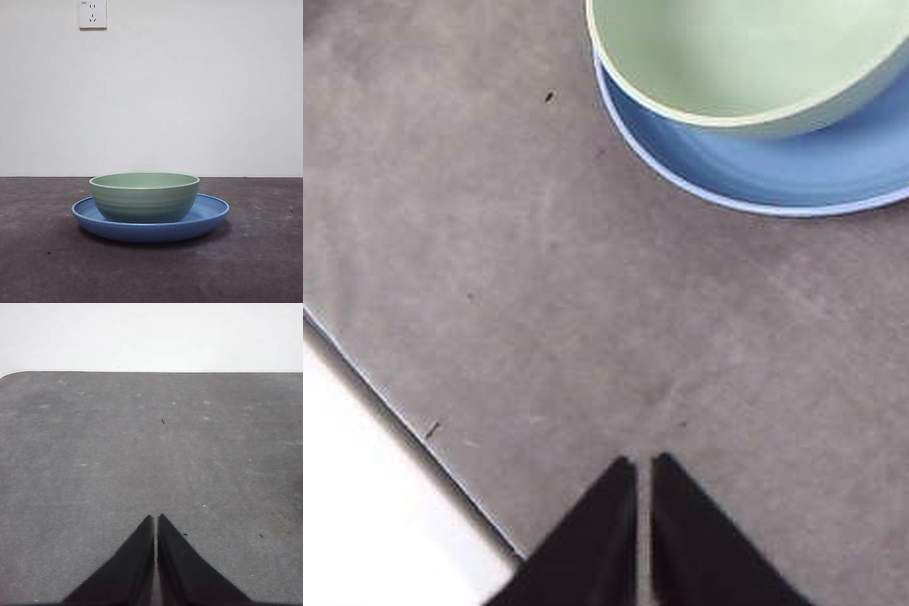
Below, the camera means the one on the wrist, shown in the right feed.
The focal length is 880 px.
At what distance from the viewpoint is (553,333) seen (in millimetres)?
368

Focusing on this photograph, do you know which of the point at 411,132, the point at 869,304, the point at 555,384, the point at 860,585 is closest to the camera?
the point at 860,585

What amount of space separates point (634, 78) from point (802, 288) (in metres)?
0.102

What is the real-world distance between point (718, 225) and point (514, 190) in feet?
0.327

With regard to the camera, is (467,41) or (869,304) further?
(467,41)

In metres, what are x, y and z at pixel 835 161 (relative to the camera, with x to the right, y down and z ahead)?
(0.088, -0.054, 0.333)

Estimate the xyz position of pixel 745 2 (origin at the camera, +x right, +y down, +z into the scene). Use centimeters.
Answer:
(5.9, -12.7, 36.7)

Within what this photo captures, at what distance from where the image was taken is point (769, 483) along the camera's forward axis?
313 millimetres

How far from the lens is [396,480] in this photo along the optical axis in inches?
14.94

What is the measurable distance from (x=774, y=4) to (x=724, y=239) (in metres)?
0.103

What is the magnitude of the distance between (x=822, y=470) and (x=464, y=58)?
262 mm

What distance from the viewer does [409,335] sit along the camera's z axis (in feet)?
1.310

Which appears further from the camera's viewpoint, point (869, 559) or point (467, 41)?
point (467, 41)

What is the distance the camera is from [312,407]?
1.346ft

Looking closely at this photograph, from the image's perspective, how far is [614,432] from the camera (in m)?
0.344

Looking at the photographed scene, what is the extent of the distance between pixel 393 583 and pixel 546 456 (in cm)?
8.2

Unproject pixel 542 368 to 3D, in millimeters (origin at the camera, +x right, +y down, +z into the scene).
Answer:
(-26, 27, 366)

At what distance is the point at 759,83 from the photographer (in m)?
0.354

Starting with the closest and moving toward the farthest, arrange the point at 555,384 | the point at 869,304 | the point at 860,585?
the point at 860,585, the point at 869,304, the point at 555,384

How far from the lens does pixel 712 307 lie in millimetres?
341

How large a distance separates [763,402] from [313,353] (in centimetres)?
21.7

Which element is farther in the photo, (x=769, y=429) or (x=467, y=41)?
(x=467, y=41)

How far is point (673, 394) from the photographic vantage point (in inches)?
13.30
